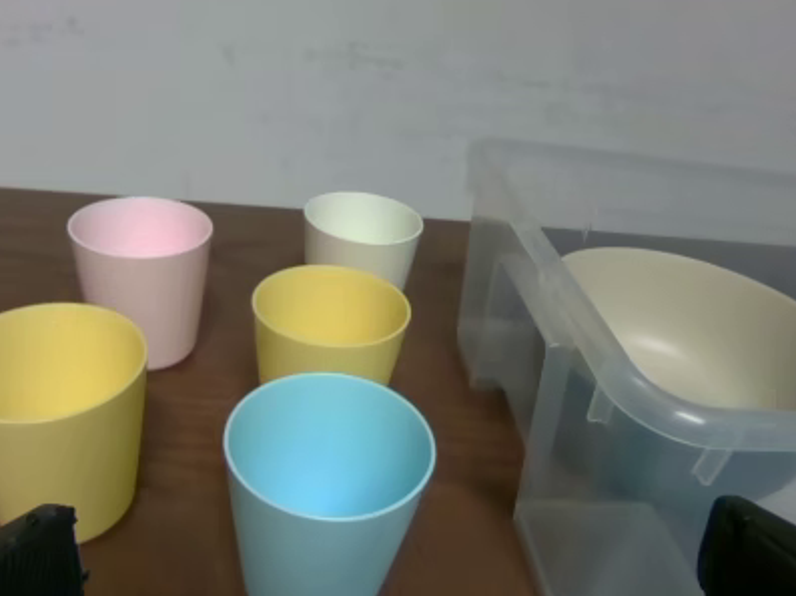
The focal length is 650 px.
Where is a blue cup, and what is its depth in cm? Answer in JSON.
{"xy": [329, 442], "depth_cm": 27.6}
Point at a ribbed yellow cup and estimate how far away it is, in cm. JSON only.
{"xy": [41, 372], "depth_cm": 29.2}
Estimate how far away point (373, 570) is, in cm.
23.6
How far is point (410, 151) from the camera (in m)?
0.59
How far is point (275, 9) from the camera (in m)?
0.52
